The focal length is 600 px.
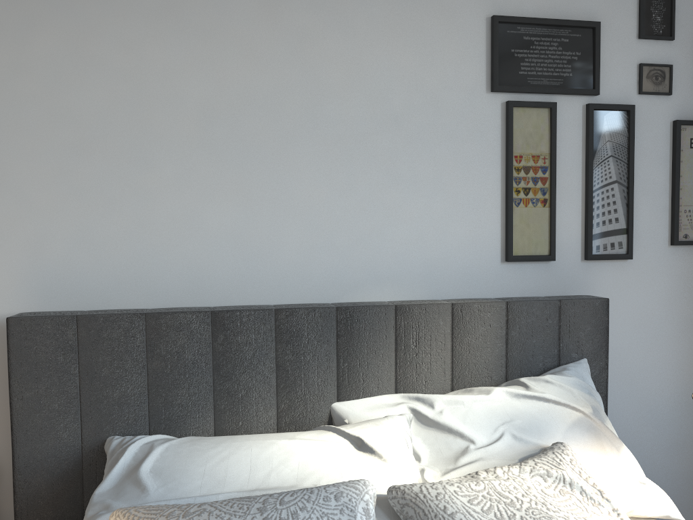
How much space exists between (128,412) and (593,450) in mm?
1191

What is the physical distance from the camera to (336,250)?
1.81 m

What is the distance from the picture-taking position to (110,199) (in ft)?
5.53

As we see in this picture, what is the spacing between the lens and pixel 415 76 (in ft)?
6.01

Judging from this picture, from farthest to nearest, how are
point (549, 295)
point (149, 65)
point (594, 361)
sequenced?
point (549, 295), point (594, 361), point (149, 65)

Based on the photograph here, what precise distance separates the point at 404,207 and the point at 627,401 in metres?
1.01

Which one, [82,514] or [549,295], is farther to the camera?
[549,295]

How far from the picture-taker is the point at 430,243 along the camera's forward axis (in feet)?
6.12

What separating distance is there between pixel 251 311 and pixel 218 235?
0.91 feet

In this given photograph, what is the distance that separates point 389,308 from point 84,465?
902 mm

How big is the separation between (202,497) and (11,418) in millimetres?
605

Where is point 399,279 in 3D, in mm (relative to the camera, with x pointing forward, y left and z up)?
(1853, -164, -26)

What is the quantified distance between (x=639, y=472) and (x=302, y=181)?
1.21 m

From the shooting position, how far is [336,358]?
1666 millimetres

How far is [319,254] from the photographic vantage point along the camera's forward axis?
5.92ft

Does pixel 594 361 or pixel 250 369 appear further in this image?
pixel 594 361

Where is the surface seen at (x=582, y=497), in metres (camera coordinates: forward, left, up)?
(1.27, -0.50, -0.48)

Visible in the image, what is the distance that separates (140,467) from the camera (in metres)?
1.40

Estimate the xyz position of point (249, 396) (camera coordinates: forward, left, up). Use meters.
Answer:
(1.62, 0.26, -0.34)

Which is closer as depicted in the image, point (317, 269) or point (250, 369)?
point (250, 369)

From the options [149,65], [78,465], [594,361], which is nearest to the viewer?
[78,465]

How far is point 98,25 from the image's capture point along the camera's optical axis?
5.44 feet

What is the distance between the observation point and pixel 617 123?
6.40 feet
